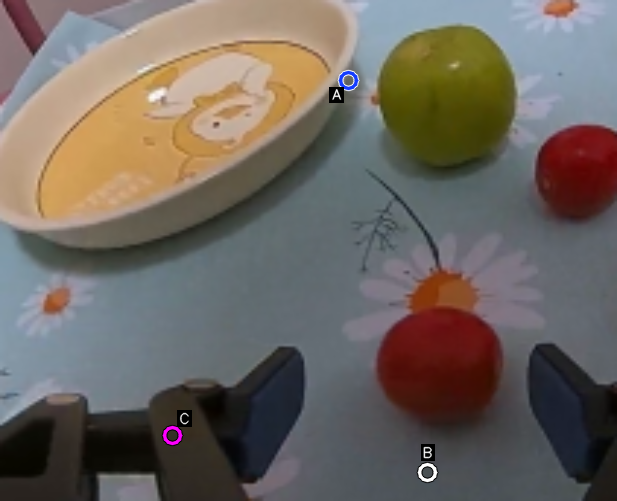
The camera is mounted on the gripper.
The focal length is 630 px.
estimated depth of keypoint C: 9.0 cm
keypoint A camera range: 31.3 cm
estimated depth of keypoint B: 16.0 cm
